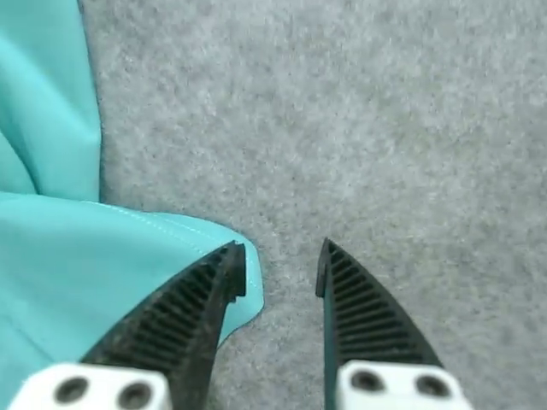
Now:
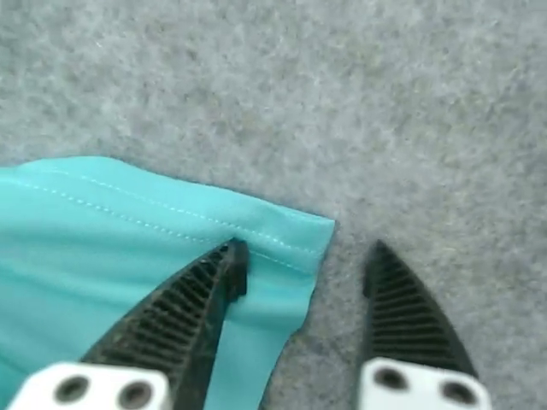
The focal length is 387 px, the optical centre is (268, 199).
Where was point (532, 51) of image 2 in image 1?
[489, 103]
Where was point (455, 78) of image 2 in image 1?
[437, 113]
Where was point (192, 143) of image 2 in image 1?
[256, 130]
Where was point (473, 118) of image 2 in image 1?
[446, 141]
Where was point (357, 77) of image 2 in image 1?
[374, 102]
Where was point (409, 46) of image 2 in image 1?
[411, 88]
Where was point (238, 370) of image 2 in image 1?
[261, 297]
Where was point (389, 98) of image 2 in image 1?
[393, 119]
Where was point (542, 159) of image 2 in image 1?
[487, 175]
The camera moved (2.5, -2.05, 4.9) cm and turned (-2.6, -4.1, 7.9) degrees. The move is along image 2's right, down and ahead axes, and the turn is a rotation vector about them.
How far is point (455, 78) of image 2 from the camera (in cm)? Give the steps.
Same point in image 1: (437, 113)
Lens distortion: small
Without the rotation = (437, 113) rotated by (2.6, 4.1, -7.9) degrees = (458, 66)
Parallax in y = 66 − 78 = -12 px
Pixels from centre = 66 − 199 = -133 px
Depth = (focal length × move down − pixels from centre × move ahead) ÷ parallax = (387 × (-2.05) − (-133) × 4.9) ÷ (-12) = (-793.35 − (-651.7)) ÷ (-12) = -141.65 ÷ (-12) = 11.8 cm
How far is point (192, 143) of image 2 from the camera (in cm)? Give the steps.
Same point in image 1: (256, 130)
Lens distortion: small
Without the rotation = (256, 130) rotated by (2.6, 4.1, -7.9) degrees = (273, 112)
Parallax in x = 273 − 192 = 81 px
Pixels from centre = 273 − 268 = 5 px
Depth = (focal length × move right − pixels from centre × move ahead) ÷ parallax = (387 × 2.5 − 5 × 4.9) ÷ 81 = (967.5 − 24.5) ÷ 81 = 943 ÷ 81 = 11.6 cm
